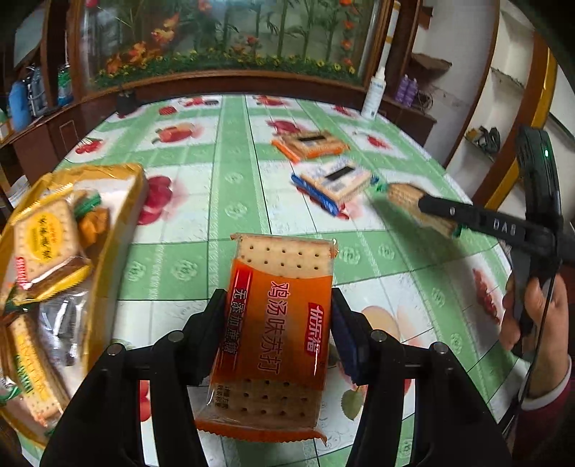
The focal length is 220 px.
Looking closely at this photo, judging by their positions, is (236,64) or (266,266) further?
(236,64)

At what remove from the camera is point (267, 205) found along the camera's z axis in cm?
23.3

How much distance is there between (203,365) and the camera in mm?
68

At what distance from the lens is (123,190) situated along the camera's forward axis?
0.222 metres

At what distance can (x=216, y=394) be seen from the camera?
0.078 m

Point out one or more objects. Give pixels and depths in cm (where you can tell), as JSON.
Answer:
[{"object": "orange cracker packet", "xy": [276, 323], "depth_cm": 9.8}, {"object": "yellow bag", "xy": [64, 251]}, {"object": "round table", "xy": [230, 151], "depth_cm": 29.5}]

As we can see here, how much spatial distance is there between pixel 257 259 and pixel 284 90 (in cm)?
118.0

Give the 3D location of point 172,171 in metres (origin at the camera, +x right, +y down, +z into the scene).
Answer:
(-0.132, -0.082, 0.250)

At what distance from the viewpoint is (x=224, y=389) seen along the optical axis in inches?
3.14

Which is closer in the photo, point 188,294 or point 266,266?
point 266,266

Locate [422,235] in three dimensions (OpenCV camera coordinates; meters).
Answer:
(0.184, -0.001, 0.238)

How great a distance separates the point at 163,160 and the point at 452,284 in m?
0.405

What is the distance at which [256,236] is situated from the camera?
127 millimetres

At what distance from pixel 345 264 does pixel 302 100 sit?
514mm

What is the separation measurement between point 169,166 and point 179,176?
1.24 inches

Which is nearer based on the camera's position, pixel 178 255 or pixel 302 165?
pixel 178 255

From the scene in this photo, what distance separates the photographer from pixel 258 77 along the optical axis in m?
0.917

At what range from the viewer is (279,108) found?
44.6 centimetres
